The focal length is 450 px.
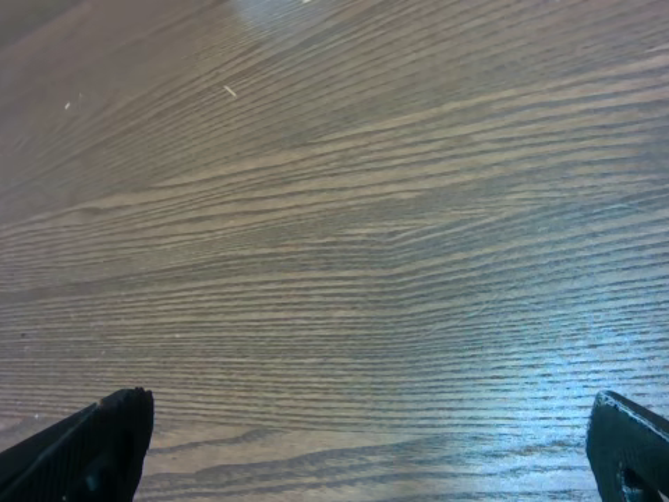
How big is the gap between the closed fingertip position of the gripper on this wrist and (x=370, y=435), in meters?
0.094

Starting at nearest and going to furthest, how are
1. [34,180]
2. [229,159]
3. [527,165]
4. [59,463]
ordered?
[59,463] → [527,165] → [229,159] → [34,180]

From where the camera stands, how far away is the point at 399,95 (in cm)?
25.8

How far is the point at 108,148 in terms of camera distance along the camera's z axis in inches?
15.98

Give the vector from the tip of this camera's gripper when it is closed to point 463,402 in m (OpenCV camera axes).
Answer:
(0.042, 0.023, 0.073)

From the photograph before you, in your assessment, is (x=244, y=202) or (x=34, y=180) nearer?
(x=244, y=202)

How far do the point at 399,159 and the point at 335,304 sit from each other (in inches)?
3.29

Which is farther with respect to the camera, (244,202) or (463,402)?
(244,202)

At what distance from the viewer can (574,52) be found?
8.37 inches

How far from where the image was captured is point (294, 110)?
0.985ft

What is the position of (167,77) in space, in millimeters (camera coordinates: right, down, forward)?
(-148, -156, 414)

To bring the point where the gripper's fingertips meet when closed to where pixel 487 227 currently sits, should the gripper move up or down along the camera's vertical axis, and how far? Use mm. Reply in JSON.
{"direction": "up", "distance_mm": 44}

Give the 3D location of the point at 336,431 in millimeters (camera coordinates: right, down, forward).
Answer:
(1, 75, 188)

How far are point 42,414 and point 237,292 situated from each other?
150 millimetres

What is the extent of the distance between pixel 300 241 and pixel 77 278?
7.49 inches

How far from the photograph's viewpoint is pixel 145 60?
456 millimetres

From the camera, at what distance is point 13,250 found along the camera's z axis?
405mm

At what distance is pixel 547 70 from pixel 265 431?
21.8 centimetres

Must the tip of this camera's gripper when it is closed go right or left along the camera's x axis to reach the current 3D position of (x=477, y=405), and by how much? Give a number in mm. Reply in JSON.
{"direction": "right", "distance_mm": 47}

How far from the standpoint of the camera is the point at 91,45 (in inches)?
21.86

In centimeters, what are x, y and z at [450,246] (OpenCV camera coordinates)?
(5.2, -0.2, 19.9)

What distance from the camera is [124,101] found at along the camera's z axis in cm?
43.6

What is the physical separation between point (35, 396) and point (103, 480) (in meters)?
0.262

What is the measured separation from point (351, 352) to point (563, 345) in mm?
87

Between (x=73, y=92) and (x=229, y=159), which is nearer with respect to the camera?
(x=229, y=159)

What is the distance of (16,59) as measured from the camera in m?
0.682

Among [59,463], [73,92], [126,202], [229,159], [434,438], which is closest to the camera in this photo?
[59,463]
